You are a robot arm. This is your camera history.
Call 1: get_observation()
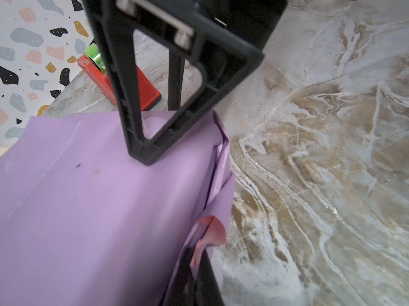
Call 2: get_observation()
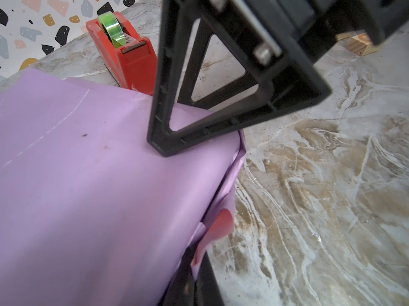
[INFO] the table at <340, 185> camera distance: 15.9 cm
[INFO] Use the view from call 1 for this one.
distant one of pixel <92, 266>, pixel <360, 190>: pixel <360, 190>
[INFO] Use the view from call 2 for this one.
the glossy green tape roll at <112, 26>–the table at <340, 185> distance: 32.9 cm
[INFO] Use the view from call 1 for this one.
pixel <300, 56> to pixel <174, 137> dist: 21.8 cm
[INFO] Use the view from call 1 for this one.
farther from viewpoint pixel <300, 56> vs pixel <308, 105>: pixel <300, 56>
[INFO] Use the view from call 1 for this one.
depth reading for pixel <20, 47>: 40.0 cm
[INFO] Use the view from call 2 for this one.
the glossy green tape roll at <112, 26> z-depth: 24.3 cm
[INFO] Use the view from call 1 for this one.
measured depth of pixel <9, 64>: 38.5 cm
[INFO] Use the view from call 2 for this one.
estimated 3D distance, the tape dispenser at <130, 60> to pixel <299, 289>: 26.9 cm
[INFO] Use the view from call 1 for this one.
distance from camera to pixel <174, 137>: 8.4 cm
